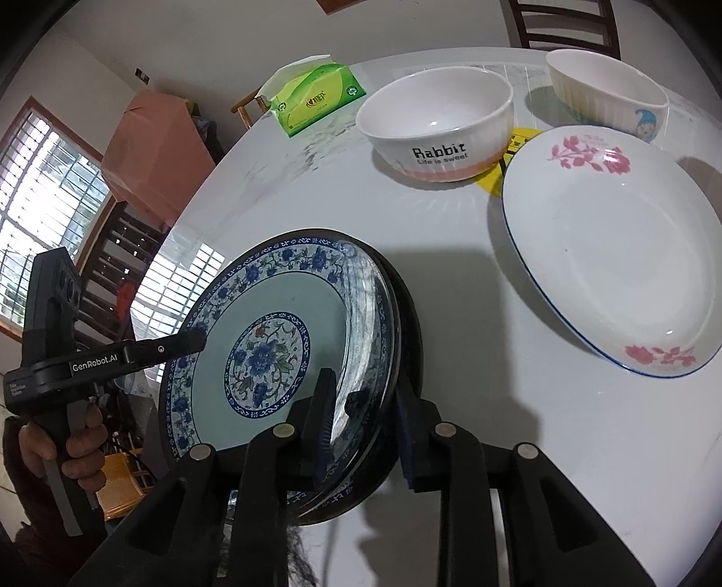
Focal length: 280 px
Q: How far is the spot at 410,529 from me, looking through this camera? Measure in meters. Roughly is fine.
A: Roughly 0.11 meters.
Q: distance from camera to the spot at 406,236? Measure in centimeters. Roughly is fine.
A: The camera is 19 centimeters from the spot at 406,236.
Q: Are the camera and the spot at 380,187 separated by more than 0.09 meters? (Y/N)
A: Y
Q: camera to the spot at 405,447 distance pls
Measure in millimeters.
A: Its depth is about 76 millimeters.
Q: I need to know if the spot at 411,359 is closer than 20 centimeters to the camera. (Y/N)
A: Y
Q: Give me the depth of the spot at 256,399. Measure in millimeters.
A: That's 164 millimeters.
